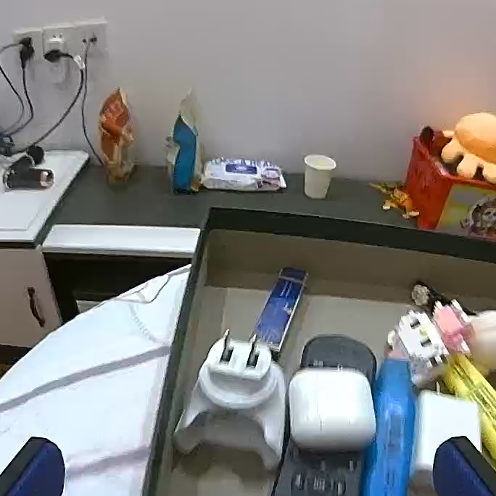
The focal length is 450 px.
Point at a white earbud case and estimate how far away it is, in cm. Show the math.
Position in the image: (331, 410)
Edges: (288, 410), (373, 410)
Size in pixels = 373 - 288 = 85 px
True size ≈ 4.2 cm
Distance from the camera = focal length · true size / size in pixels = 450 · 4.2 / 85 = 22.2 cm
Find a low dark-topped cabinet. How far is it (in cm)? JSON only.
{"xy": [139, 196], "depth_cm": 98.0}
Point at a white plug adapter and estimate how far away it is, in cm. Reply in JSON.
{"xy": [233, 401], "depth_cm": 20.4}
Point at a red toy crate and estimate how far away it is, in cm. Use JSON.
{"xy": [476, 201], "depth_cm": 88.7}
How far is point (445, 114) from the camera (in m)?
0.976
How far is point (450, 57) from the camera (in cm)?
87.0
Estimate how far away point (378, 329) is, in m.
0.302
